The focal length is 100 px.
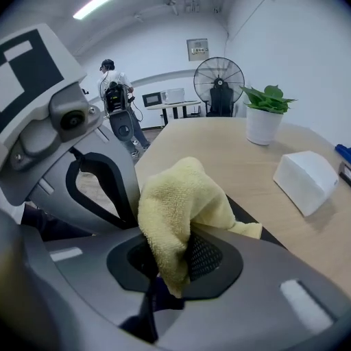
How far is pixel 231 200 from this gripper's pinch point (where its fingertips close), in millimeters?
81

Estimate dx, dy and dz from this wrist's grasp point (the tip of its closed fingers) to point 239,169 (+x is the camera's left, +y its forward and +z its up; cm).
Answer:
(-12.7, 7.2, 6.1)

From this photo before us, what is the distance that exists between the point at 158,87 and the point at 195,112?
113.1 cm

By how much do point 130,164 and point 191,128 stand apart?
357 millimetres

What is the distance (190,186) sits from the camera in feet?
0.269

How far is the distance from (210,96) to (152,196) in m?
2.322

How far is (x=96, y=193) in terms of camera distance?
129.6 cm

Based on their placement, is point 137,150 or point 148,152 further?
point 137,150

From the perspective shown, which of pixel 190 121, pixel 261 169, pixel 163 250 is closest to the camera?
pixel 163 250

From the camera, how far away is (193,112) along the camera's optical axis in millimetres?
2320

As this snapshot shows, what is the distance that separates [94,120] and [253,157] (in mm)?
284

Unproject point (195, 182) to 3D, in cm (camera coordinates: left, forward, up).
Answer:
(-1.7, 8.5, -0.5)

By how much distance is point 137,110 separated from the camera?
8.389 ft

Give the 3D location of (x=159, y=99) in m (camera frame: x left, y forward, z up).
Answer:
(0.322, 1.719, 1.480)

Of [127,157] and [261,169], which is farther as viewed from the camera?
[261,169]

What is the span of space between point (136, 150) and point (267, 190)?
202.1 cm

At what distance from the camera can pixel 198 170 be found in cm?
9.3

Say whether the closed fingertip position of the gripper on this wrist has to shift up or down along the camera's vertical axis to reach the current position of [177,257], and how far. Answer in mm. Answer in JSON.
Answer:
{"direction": "down", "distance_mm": 22}

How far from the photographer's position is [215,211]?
3.75 inches

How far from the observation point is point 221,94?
58.46 inches

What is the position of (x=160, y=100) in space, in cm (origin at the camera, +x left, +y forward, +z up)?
(29.6, 173.6, 145.8)

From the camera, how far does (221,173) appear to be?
18.2cm

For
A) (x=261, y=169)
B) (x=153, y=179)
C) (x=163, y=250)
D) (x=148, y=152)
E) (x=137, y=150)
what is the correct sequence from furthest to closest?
(x=137, y=150) > (x=148, y=152) > (x=261, y=169) > (x=153, y=179) > (x=163, y=250)

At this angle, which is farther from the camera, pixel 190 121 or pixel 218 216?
pixel 190 121

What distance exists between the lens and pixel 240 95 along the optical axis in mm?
1452

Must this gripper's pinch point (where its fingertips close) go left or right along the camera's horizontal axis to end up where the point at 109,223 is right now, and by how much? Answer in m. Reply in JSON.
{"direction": "left", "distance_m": 0.056}

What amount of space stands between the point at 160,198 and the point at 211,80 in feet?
7.449
